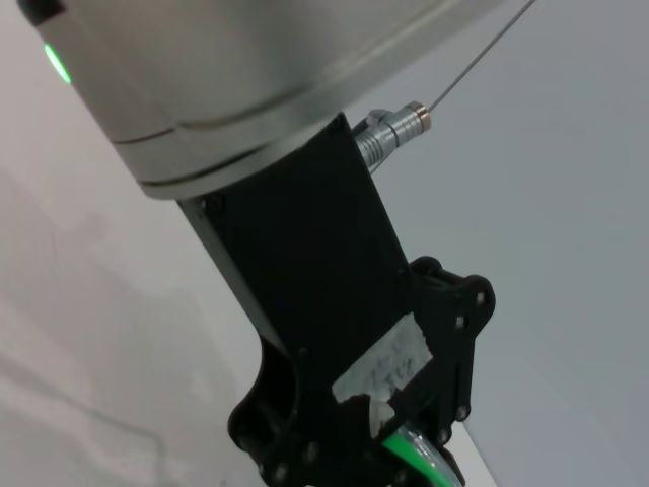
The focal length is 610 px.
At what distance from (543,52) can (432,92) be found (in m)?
0.10

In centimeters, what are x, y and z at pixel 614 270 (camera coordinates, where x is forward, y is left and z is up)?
(39.2, -17.9, -1.6)

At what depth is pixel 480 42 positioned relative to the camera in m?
0.47

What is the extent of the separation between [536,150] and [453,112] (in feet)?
0.26

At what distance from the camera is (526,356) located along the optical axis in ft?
1.42

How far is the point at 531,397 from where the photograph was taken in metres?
0.43

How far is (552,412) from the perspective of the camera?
41.7cm

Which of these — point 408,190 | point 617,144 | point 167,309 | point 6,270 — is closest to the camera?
point 6,270

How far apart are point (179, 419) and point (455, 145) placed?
0.973 feet

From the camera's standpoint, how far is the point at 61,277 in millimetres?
286

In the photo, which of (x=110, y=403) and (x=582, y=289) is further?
(x=582, y=289)

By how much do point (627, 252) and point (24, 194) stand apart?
343 millimetres

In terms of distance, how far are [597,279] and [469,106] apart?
0.16m

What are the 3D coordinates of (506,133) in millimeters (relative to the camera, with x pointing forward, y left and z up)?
(451, -128, 82)

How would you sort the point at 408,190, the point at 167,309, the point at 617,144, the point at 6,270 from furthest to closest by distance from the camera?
the point at 408,190, the point at 617,144, the point at 167,309, the point at 6,270

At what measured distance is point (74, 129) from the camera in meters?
0.33

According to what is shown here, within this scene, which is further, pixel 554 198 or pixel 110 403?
pixel 554 198

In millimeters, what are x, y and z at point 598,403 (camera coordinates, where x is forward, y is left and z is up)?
(394, -170, -101)

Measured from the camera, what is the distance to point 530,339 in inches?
16.94

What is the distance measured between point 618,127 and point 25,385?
363 mm

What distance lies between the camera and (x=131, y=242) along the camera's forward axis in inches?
12.75

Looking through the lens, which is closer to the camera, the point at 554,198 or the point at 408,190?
the point at 554,198

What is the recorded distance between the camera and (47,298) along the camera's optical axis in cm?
27.6
